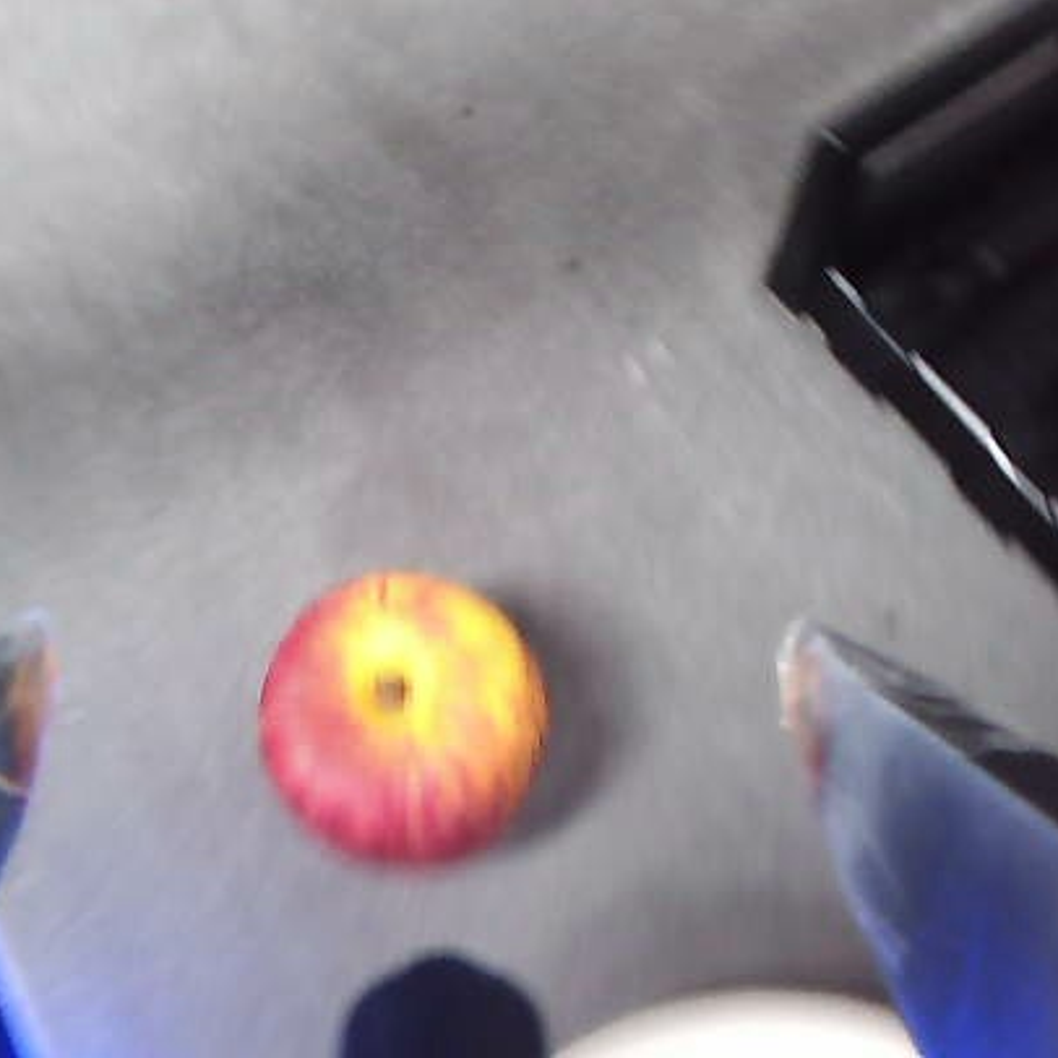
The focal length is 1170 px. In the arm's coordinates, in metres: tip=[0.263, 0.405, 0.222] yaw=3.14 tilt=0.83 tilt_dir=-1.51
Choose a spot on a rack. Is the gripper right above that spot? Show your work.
Rack: pixel (1033, 303)
Where the gripper would land: (459, 831)
Error right in the image ≈ 0.167 m
Error up in the image ≈ 0.148 m
Image right, in the arm's axes = (cos(yaw), sin(yaw)) = (cos(3.14), sin(3.14)) = (-1.000, 0.002)
Image up, in the arm's axes = (-sin(yaw), cos(yaw)) = (-0.002, -1.000)
Move = error right · image right + error up · image up = 0.167 · (-1.000, 0.002) + 0.148 · (-0.002, -1.000) = (-0.167, -0.148) m
Target = tip + move = (0.263, 0.405) + (-0.167, -0.148) = (0.096, 0.257) m
Length of the move = √((-0.167)² + (-0.148)²) = 0.223 m
Lined up (within 0.02 m)? 0.223 ≥ 0.02, so no
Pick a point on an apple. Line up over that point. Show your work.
Apple: pixel (405, 715)
Where the gripper would land: (459, 831)
Error right in the image ≈ -0.012 m
Error up in the image ≈ 0.024 m
Image right, in the arm's axes = (cos(yaw), sin(yaw)) = (cos(3.14), sin(3.14)) = (-1.000, 0.002)
Image up, in the arm's axes = (-sin(yaw), cos(yaw)) = (-0.002, -1.000)
Move = error right · image right + error up · image up = -0.012 · (-1.000, 0.002) + 0.024 · (-0.002, -1.000) = (0.012, -0.024) m
Target = tip + move = (0.263, 0.405) + (0.012, -0.024) = (0.275, 0.381) m
Length of the move = √(0.012² + (-0.024)²) = 0.027 m
Lined up already (within 0.02 m)? 0.027 ≥ 0.02, so no
